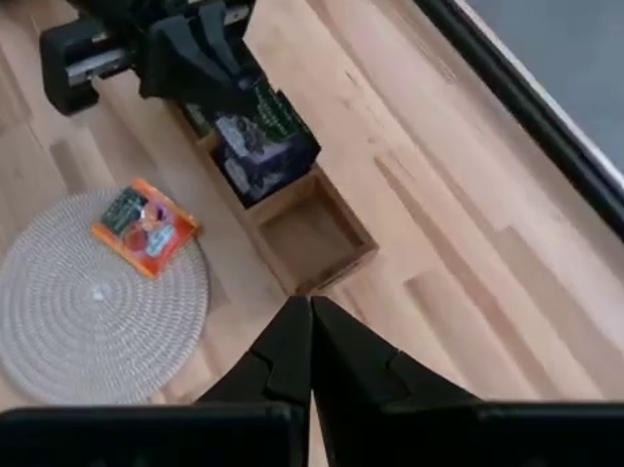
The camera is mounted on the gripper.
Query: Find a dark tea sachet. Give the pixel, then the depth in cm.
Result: (264, 140), 33.6 cm
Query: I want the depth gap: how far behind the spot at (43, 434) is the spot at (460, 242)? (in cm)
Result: 36.7 cm
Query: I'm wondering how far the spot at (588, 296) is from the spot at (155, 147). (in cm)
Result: 41.1 cm
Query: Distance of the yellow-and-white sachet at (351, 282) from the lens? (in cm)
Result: not visible
